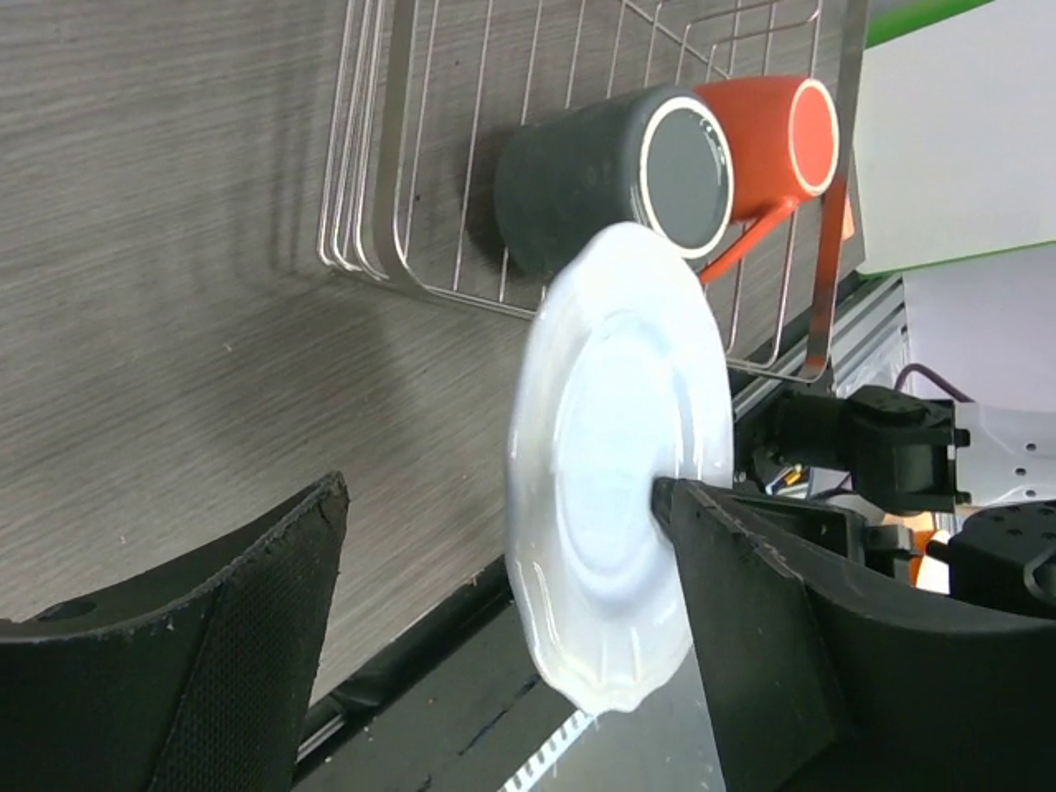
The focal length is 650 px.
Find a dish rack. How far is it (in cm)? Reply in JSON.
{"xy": [441, 78], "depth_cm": 33.0}
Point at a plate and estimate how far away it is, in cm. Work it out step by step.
Position in the image: (621, 400)
Opposite edges: (619, 225), (619, 710)
Size in the image = 710 - 225 = 485 px
Real size: about 13.8 cm
Distance from the camera = focal length * real size / size in the image = 650 * 13.8 / 485 = 18.5 cm
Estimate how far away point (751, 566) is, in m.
0.091
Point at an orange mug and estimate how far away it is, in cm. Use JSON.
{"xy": [779, 124], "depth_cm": 31.5}
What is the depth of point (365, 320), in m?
0.315
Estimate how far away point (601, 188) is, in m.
0.275
